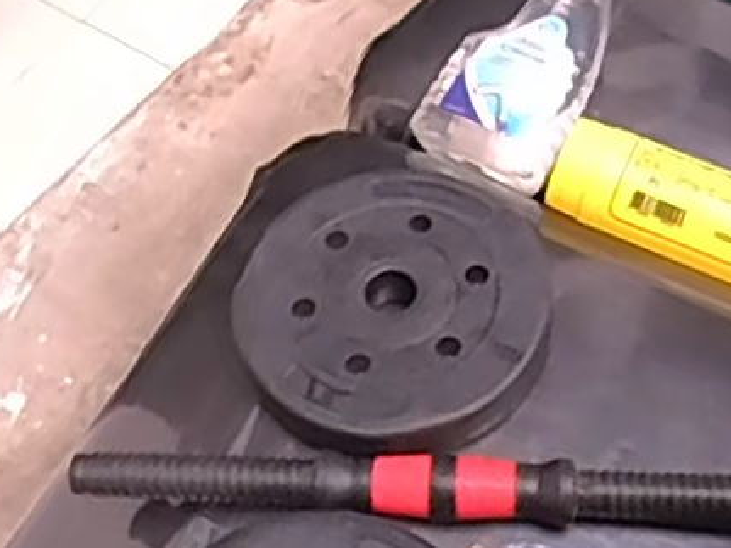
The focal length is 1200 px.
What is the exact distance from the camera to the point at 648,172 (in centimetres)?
70.7

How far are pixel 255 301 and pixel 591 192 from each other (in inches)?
8.60

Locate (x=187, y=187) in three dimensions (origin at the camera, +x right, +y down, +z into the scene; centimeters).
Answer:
(-22.0, -10.7, 148.6)

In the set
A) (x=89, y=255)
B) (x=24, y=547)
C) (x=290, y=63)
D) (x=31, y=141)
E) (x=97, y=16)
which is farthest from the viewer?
(x=97, y=16)

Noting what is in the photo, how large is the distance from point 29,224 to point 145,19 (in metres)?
0.825

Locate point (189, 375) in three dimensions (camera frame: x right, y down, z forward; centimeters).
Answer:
(-15.4, 8.9, 105.7)

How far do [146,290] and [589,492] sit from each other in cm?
88.9

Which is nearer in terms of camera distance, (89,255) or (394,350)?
(394,350)

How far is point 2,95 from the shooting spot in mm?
1976

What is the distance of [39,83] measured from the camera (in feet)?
6.475

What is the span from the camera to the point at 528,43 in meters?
0.770

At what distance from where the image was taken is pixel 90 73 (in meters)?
1.967

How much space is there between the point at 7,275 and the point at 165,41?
2.892ft

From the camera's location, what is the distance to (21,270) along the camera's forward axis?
1426 mm

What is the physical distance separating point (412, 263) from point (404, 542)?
0.159m

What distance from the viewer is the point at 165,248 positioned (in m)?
1.430

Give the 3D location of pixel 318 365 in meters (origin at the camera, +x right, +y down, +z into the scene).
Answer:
(-0.025, 0.049, 0.642)

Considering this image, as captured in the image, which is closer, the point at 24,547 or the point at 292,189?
the point at 292,189

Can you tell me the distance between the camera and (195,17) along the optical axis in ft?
7.240

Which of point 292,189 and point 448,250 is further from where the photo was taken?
point 292,189

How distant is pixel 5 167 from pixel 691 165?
1.389 m

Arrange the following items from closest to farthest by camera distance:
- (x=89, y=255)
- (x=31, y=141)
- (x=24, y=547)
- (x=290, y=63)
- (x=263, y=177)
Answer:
(x=263, y=177), (x=24, y=547), (x=89, y=255), (x=290, y=63), (x=31, y=141)

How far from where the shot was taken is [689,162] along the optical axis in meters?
0.710
